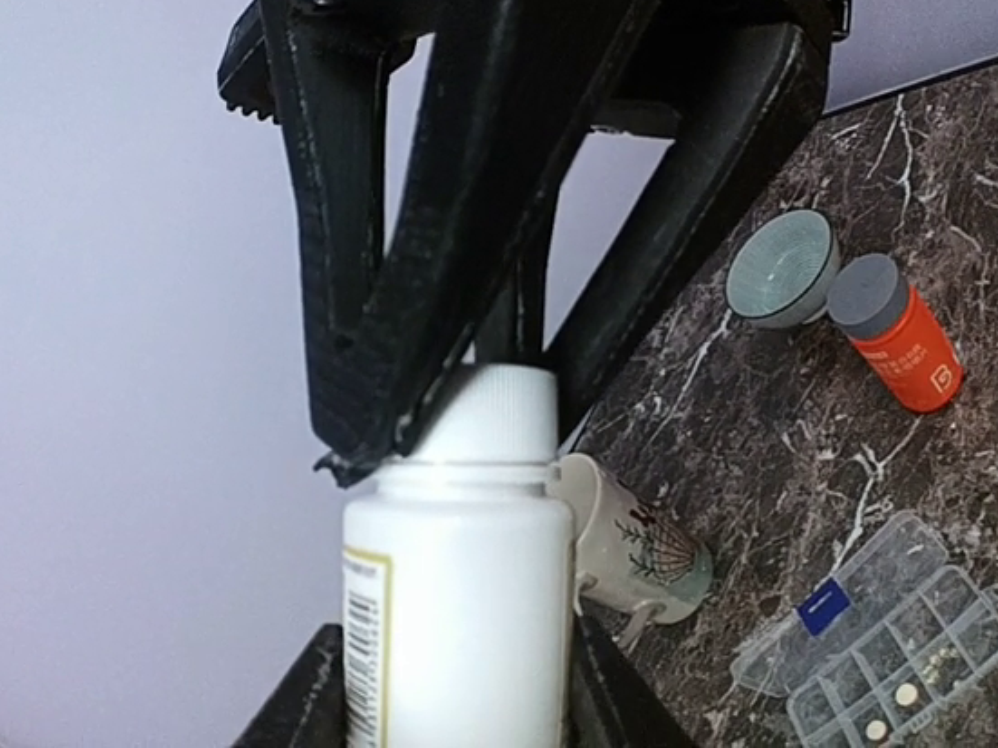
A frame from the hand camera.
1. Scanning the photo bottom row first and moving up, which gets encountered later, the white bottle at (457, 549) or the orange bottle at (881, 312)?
The orange bottle.
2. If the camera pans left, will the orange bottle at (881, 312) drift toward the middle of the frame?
No.
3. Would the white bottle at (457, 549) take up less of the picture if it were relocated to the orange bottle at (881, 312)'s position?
Yes.
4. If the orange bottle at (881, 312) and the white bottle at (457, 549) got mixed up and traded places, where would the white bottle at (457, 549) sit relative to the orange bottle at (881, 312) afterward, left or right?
Right.
